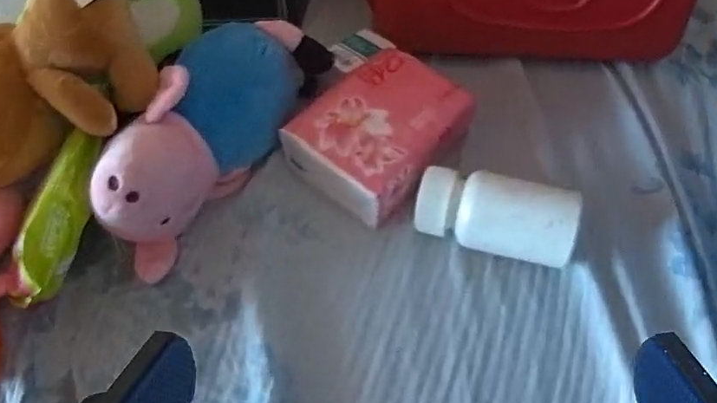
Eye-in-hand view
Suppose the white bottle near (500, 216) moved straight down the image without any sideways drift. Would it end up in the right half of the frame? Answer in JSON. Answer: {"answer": "yes"}
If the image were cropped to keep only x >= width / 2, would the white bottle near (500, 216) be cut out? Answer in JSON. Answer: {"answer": "no"}
